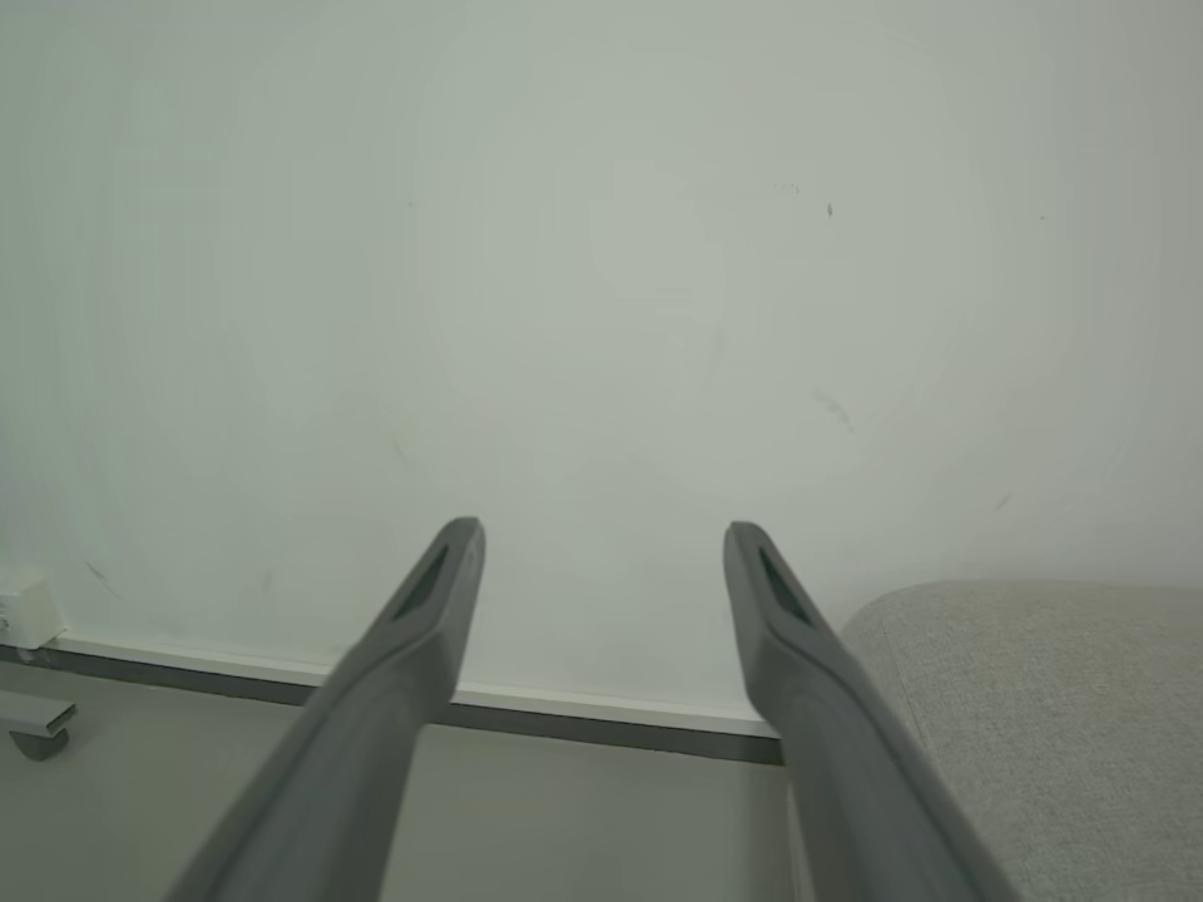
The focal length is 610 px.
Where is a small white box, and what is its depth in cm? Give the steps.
Pixel: (15, 593)
Endpoints: (2, 571), (33, 648)
Apparent span = √((33 − 2)² + (648 − 571)²) = 83 px
Real span ≈ 11.4 cm
Distance from the camera = focal length × real span / apparent span = 610 × 11.4 / 83 = 83.8 cm
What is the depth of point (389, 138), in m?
0.52
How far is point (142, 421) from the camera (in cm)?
68.7
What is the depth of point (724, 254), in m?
0.51
